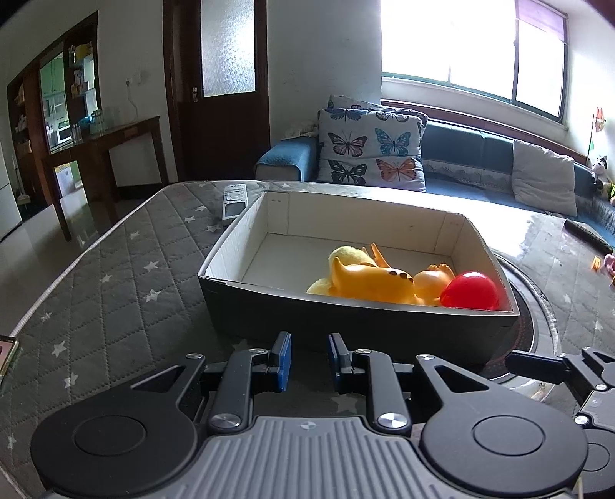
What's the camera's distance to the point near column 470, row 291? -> about 0.219 m
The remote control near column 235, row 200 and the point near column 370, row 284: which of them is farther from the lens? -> the remote control
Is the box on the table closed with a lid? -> No, the box is open at the top.
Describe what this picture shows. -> A robot gripper faces a table with a dark quilted cover, where an open box with a pale inside holds some yellow, orange and red objects, with a blue sofa, a window and a dark wooden door behind it.
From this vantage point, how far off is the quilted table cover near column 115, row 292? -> about 0.320 m
